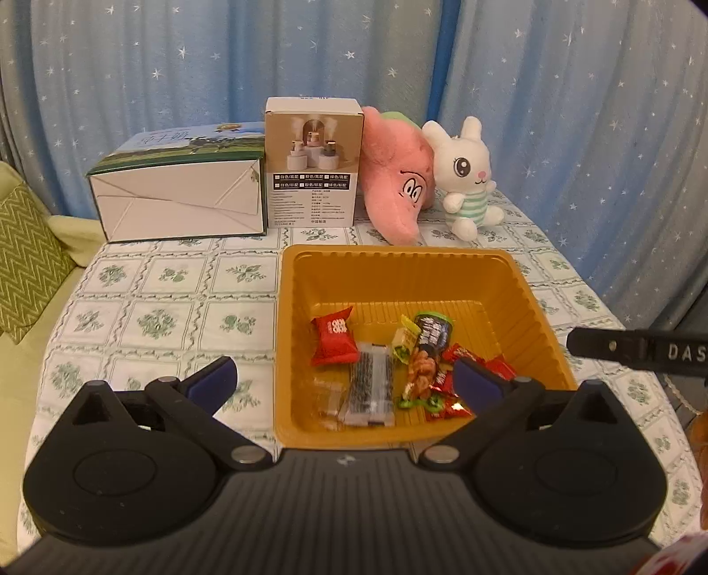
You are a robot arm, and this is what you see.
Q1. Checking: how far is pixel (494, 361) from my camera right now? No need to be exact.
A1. 12 in

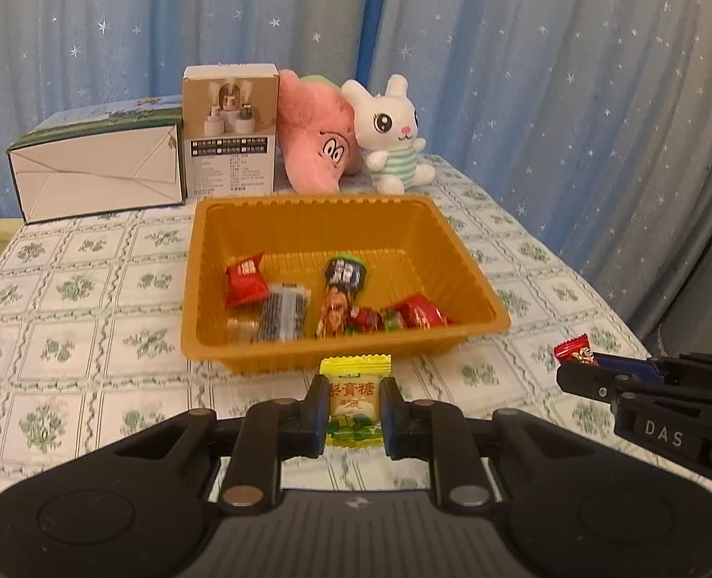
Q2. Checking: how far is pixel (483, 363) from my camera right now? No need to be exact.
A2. 14 in

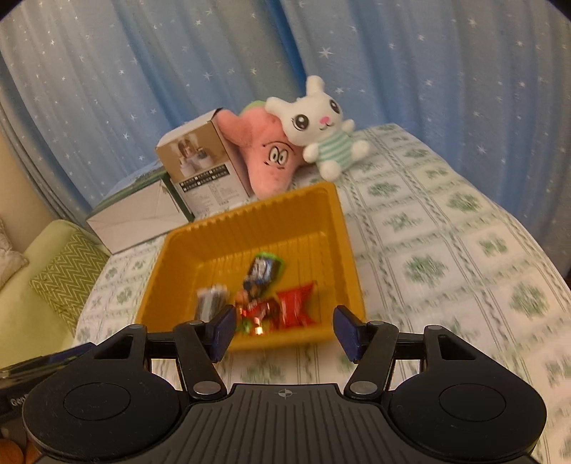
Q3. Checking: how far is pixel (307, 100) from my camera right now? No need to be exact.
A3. 16 in

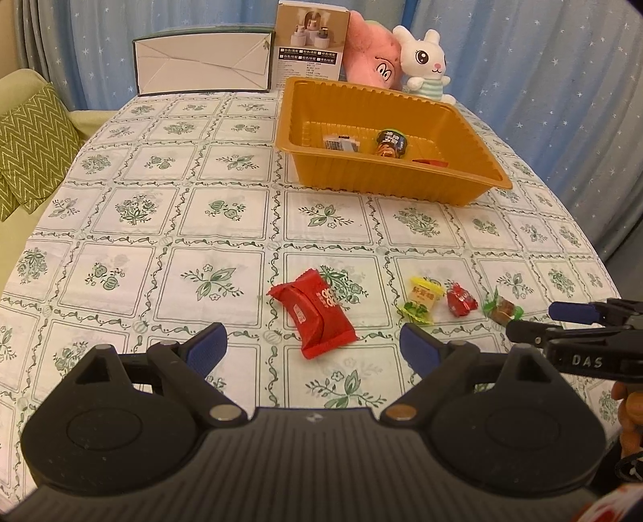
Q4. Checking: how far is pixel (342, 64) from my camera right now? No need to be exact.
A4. 20 in

